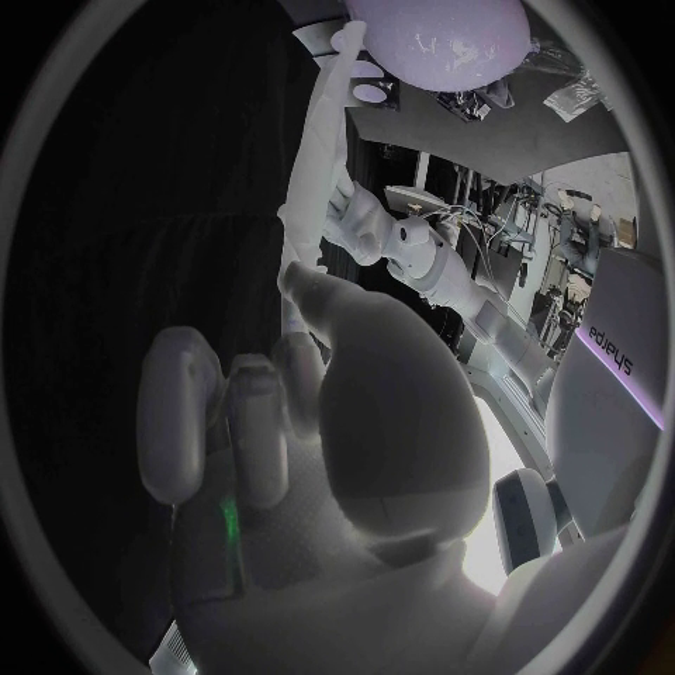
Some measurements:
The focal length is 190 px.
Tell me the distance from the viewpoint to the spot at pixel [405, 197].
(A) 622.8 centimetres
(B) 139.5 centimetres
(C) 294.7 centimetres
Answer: (B)
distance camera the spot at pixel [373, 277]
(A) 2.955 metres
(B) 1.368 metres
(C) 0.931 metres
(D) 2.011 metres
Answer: (A)
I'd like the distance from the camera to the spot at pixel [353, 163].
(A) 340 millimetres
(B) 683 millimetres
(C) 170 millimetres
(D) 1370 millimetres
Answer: (D)
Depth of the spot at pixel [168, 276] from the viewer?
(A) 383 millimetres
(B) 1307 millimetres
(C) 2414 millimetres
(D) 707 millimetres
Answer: (A)
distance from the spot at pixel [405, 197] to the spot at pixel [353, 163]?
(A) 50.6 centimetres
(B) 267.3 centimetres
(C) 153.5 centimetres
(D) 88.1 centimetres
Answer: (A)
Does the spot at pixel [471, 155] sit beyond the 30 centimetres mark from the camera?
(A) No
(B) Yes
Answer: (B)
